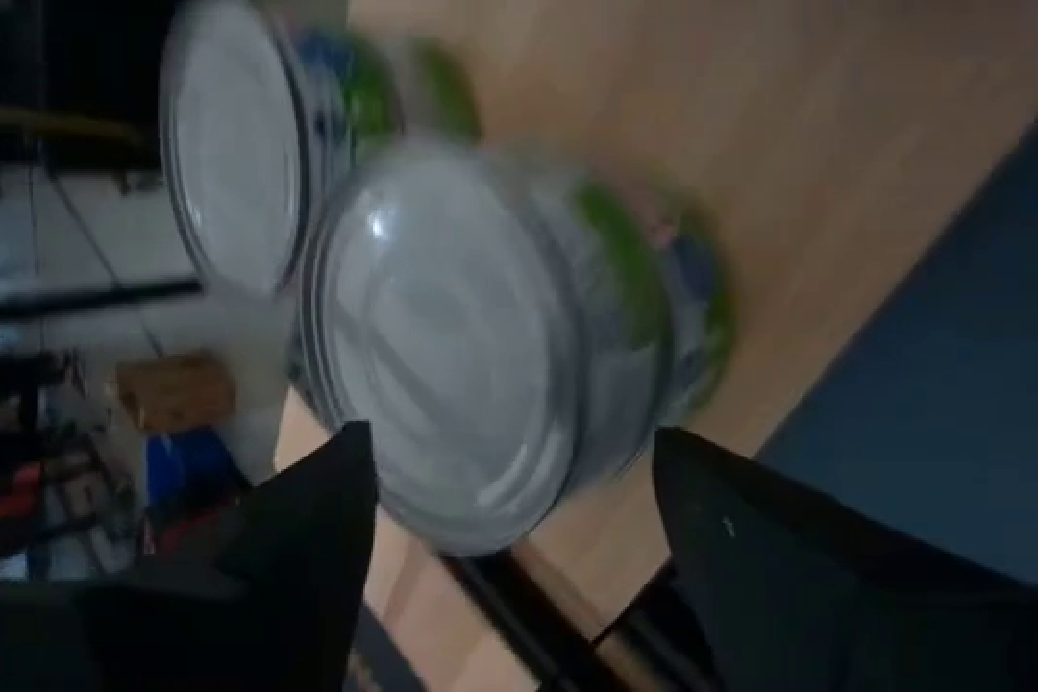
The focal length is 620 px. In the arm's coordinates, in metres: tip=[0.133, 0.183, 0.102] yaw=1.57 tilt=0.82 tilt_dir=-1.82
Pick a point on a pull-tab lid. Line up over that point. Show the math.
Pull-tab lid: at (437, 318)
Spot straight below the gripper: (550, 451)
Gap right in the picture ≈ -0.027 m
Gap up in the picture ≈ 0.023 m
Picture right, in the arm's axes = (cos(yaw), sin(yaw)) = (cos(1.57), sin(1.57)) = (0.001, 1.000)
Picture up, in the arm's axes = (-sin(yaw), cos(yaw)) = (-1.000, 0.001)
Move = gap right × picture right + gap up × picture up = -0.027 × (0.001, 1.000) + 0.023 × (-1.000, 0.001) = (-0.023, -0.027) m
Target = tip + move = (0.133, 0.183) + (-0.023, -0.027) = (0.110, 0.156) m
Distance to move = √((-0.023)² + (-0.027)²) = 0.035 m
Lined up to begin with (within 0.02 m)? 0.035 ≥ 0.02, so no
